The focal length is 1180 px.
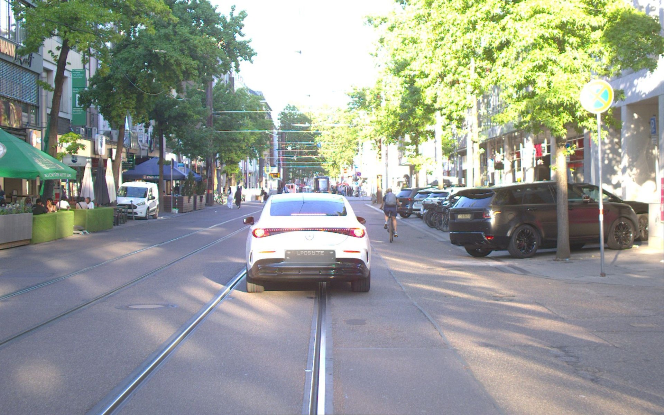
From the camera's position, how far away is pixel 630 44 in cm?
2539

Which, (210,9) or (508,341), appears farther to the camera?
(210,9)

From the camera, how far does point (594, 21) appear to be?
80.5 feet

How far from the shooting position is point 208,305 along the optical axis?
1568 cm

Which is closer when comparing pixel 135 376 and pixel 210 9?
pixel 135 376

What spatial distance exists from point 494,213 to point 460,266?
9.28 ft

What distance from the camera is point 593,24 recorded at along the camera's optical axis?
80.3 ft

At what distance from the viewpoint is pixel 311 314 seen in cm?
1465

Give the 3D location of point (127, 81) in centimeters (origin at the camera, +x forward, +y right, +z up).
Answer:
(5314, -908, 545)

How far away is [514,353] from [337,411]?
343cm

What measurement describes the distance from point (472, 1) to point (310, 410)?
1925 centimetres

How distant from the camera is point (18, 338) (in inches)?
491

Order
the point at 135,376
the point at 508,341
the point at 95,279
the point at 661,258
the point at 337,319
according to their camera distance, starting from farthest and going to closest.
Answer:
1. the point at 661,258
2. the point at 95,279
3. the point at 337,319
4. the point at 508,341
5. the point at 135,376

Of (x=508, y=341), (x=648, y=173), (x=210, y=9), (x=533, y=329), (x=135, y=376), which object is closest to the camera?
(x=135, y=376)

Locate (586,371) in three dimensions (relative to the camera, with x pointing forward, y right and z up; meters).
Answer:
(10.20, 2.20, -1.44)

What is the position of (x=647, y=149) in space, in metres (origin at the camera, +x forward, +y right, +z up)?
(33.97, 9.11, 1.53)

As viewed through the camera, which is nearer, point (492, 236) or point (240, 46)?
point (492, 236)

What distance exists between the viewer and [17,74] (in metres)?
51.1

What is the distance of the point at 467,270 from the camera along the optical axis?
23.2 meters

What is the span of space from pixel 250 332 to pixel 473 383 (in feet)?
12.4

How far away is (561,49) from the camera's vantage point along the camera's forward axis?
2553 centimetres

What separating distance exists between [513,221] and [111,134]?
38.9m

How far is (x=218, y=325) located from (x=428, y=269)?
10.0 m
